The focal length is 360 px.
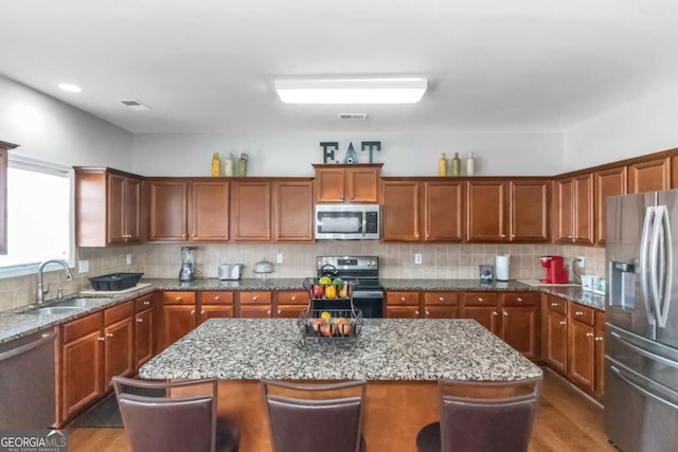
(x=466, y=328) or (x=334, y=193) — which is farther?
(x=334, y=193)

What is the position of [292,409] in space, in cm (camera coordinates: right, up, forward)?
(-17, -66, 132)

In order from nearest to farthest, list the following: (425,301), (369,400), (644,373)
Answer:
(369,400)
(644,373)
(425,301)

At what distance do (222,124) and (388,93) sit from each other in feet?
6.97

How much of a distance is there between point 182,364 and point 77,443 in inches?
67.9

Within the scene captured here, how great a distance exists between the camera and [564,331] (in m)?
3.51

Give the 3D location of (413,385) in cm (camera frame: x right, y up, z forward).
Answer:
(37, -80, 182)

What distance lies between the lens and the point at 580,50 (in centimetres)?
237

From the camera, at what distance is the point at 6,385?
7.16 feet

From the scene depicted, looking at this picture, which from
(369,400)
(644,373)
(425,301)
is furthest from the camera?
(425,301)

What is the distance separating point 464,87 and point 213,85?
2061 millimetres

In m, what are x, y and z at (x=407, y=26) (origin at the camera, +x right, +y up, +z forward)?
(0.39, 1.15, 2.10)

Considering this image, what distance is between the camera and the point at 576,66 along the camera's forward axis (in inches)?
103

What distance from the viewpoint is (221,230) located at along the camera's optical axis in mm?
4246

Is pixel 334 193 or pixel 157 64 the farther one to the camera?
pixel 334 193

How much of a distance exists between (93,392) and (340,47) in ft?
10.8

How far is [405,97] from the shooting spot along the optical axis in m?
2.96

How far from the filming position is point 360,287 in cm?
401

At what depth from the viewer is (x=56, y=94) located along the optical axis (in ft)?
10.4

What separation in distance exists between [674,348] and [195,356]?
2673 millimetres

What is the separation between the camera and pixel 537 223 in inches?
165

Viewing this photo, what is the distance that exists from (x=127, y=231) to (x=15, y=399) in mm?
1933

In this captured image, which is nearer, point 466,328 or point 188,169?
point 466,328
